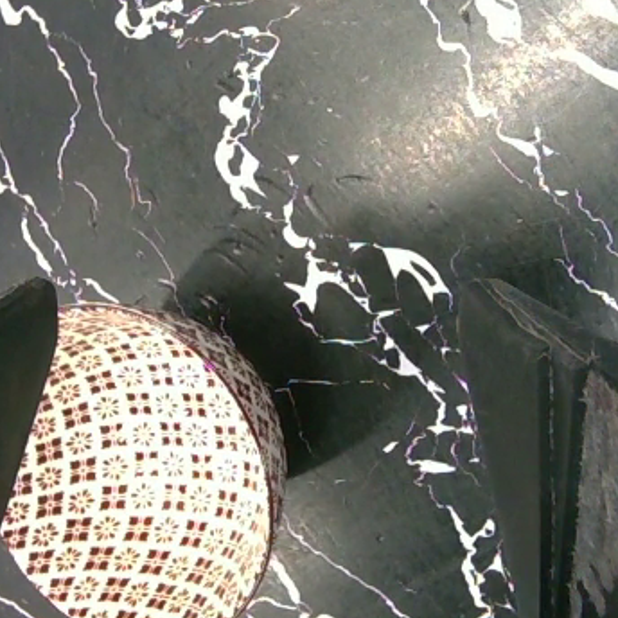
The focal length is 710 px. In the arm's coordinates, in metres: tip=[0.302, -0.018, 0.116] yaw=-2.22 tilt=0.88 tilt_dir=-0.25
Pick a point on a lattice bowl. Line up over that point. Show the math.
Lattice bowl: at (141, 516)
Where the gripper would land: (393, 238)
Gap right in the picture ≈ -0.090 m
Gap up in the picture ≈ -0.108 m
Picture right, in the arm's axes = (cos(yaw), sin(yaw)) = (cos(-2.22), sin(-2.22)) = (-0.605, -0.797)
Picture up, in the arm's axes = (-sin(yaw), cos(yaw)) = (0.797, -0.605)
Move = gap right × picture right + gap up × picture up = -0.090 × (-0.605, -0.797) + (-0.108) × (0.797, -0.605) = (-0.032, 0.137) m
Goal = tip + move = (0.302, -0.018) + (-0.032, 0.137) = (0.270, 0.119) m
Length of the move = √((-0.032)² + 0.137²) = 0.141 m
Lined up already (within 0.02 m)? 0.141 ≥ 0.02, so no
